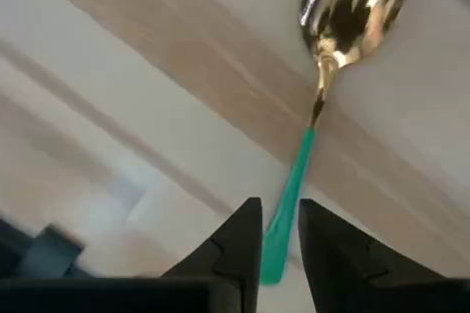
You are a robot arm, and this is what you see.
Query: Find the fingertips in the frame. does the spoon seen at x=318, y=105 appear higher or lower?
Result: Higher
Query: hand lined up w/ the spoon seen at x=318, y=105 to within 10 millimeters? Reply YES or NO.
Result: NO
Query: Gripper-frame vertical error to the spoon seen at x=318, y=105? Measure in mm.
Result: 28 millimeters up
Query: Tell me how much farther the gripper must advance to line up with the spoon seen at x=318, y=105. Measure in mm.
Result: Approximately 36 millimeters
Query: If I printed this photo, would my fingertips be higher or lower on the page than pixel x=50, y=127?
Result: Lower
